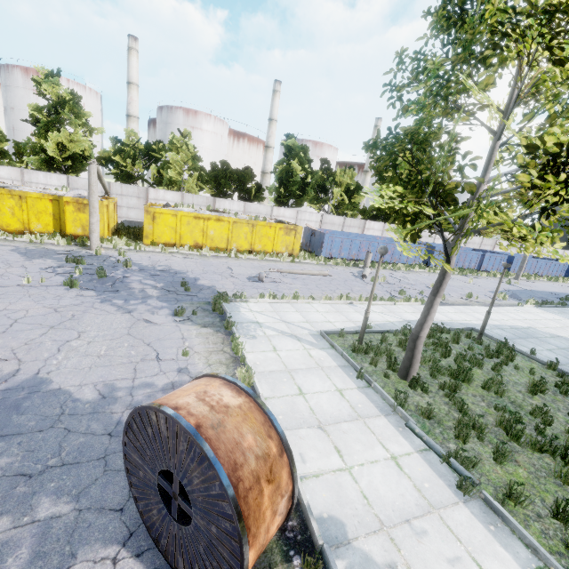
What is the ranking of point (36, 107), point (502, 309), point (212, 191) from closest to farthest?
point (502, 309), point (36, 107), point (212, 191)

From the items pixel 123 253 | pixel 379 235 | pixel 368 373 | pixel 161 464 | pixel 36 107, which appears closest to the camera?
pixel 161 464

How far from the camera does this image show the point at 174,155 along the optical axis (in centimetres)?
2620

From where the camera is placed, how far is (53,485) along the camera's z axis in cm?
401

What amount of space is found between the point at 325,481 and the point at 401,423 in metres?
2.51

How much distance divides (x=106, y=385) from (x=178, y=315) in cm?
385

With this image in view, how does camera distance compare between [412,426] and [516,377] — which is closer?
[412,426]

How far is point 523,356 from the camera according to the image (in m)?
11.1

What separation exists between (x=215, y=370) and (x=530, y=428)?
7760 millimetres

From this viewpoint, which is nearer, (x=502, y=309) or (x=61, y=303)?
(x=61, y=303)

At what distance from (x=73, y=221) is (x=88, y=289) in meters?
10.1

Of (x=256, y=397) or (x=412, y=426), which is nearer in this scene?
(x=256, y=397)

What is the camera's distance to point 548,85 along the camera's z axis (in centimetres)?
516

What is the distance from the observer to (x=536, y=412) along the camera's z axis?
23.8 feet

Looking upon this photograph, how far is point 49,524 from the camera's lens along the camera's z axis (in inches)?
141

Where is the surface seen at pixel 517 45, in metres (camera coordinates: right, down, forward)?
(4.27, -4.37, 5.21)

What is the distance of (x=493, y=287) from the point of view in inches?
969

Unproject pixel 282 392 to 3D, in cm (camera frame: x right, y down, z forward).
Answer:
(-5, 256, 673)

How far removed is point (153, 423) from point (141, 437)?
1.35 feet

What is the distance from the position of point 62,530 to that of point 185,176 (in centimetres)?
5590

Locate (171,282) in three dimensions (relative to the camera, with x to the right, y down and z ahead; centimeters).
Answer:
(-516, -10, 1296)

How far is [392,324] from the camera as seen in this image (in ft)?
39.9

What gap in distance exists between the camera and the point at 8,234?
17016 millimetres
